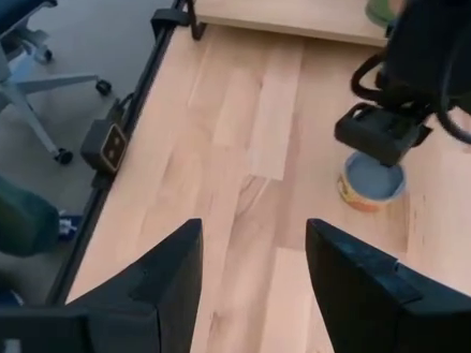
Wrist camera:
Query: From the wrist camera, does the can at (370, 180) show up left or right of the gripper?
A. left B. right
Result: B. right
Query: How much farther forward along the gripper's pointing direction is the can at (370, 180) than the fingertips?
A. 7.4 centimeters B. 13.5 centimeters C. 24.5 centimeters
Result: C. 24.5 centimeters
